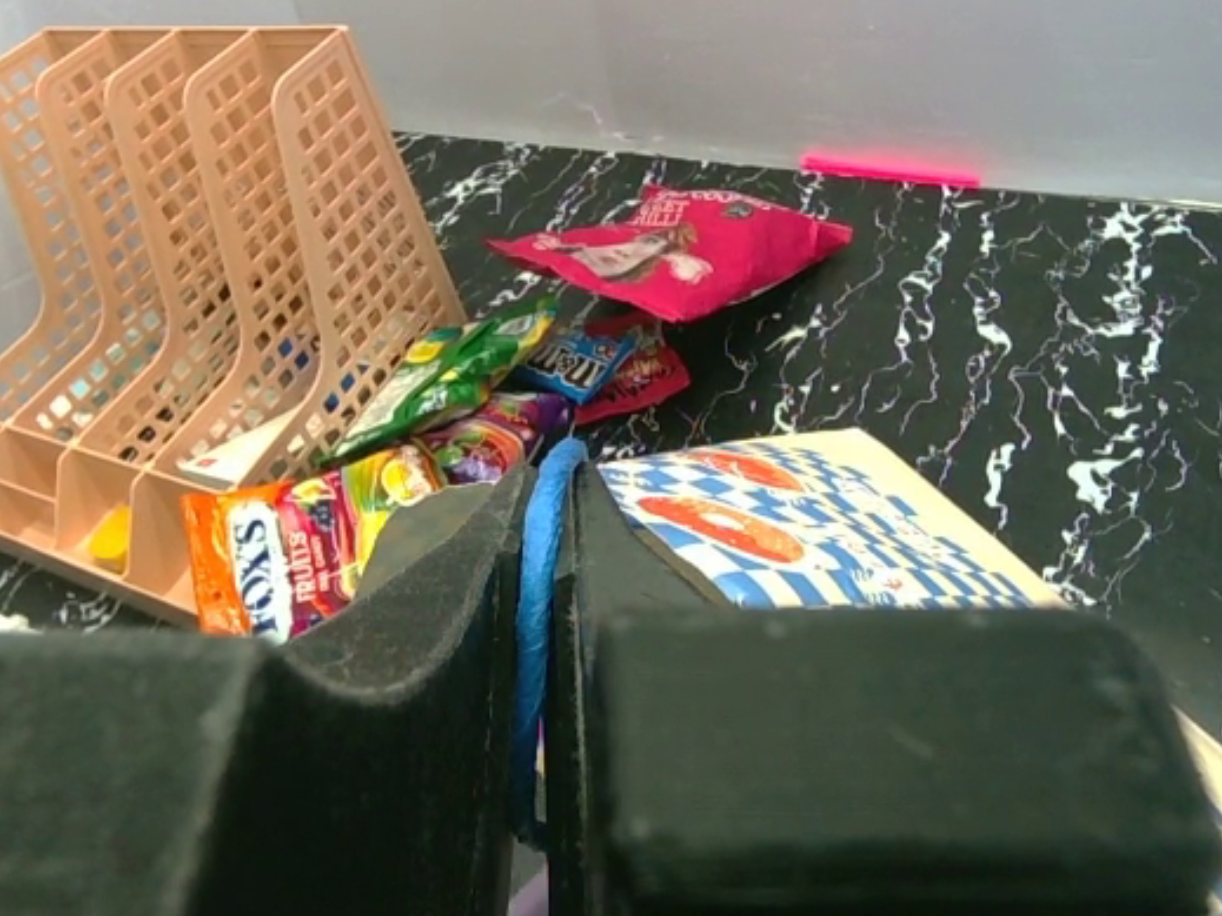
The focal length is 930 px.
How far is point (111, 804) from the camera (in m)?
0.030
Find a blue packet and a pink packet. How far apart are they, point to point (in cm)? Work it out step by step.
Blue packet: at (575, 363), depth ≈ 69.1 cm
Pink packet: at (695, 253), depth ≈ 64.9 cm
Gap in the image plane ≈ 11.5 cm
Depth gap = 69.1 - 64.9 = 4.2 cm
Total distance = sqrt(gap in the image plane^2 + depth gap^2) = sqrt(11.5^2 + 4.2^2) = 12.2 cm
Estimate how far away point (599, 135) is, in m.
0.969
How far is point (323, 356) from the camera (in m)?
0.639
